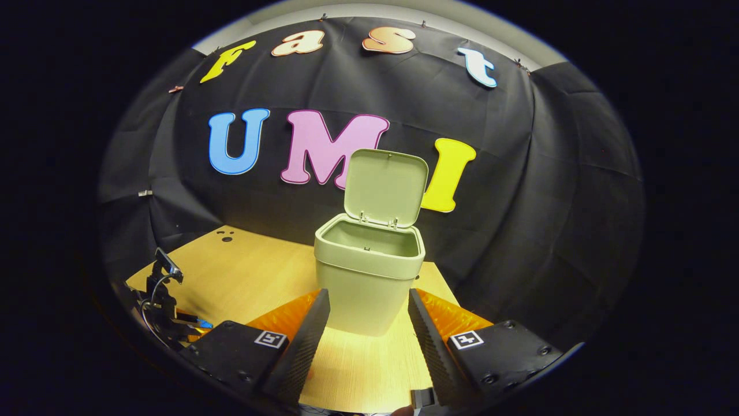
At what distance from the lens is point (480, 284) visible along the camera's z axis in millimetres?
699

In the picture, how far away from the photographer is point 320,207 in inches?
26.63

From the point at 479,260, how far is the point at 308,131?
0.93 metres

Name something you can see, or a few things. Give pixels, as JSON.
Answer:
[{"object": "plain black cloth wall", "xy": [548, 190]}]

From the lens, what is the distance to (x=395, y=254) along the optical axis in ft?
1.67

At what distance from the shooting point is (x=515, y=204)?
1.923ft

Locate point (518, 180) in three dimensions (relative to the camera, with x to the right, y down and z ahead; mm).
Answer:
(611, -156, 566)

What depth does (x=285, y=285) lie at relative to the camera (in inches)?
20.39

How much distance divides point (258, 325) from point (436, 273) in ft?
2.64

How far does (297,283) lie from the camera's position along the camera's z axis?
0.54m

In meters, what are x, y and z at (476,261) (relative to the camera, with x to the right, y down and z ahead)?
(0.502, 0.253, 0.744)

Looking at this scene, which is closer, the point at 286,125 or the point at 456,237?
the point at 286,125

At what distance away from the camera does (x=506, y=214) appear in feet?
2.06

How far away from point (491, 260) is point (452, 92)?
2.608 ft

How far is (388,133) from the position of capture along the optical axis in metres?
0.55

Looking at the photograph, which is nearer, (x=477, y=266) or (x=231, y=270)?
(x=231, y=270)

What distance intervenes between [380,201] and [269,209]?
50.3cm

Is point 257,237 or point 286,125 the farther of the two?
point 257,237
